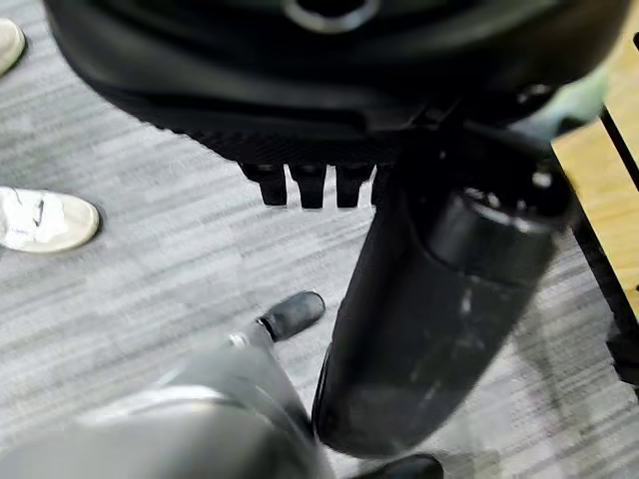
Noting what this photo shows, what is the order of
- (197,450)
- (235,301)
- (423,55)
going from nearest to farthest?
(423,55), (197,450), (235,301)

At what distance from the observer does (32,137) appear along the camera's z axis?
59.7 cm

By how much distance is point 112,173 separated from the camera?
0.598m

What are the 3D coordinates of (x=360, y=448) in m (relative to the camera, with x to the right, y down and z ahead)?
(0.007, 0.053, 0.082)

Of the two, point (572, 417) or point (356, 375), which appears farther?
point (572, 417)

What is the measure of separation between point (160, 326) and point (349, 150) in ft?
2.011

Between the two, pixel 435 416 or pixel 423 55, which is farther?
pixel 435 416

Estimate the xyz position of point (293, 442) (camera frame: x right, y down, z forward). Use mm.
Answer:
(-15, 69, 109)

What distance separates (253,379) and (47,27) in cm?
96.5

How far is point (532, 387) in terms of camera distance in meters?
0.591

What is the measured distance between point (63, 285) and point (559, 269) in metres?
0.979

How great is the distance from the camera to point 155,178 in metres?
0.604

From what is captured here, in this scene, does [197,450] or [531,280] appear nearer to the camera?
[531,280]

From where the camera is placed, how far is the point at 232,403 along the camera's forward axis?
0.368 ft

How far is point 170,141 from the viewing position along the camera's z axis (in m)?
0.619

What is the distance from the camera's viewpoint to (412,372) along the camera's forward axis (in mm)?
62

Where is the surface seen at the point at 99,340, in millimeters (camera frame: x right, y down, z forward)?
(-431, 163, 550)

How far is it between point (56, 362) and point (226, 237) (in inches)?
14.67

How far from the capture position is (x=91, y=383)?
0.538 meters

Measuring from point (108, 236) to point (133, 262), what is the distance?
0.073m

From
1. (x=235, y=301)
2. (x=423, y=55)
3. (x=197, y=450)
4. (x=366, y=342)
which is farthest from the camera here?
(x=235, y=301)

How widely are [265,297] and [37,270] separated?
42.6 cm

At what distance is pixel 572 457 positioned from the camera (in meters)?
0.575
